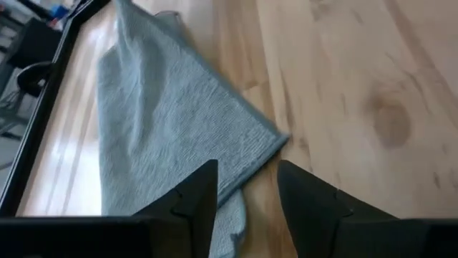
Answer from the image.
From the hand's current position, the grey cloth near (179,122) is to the left.
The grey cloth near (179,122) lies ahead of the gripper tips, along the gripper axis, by 106 millimeters.
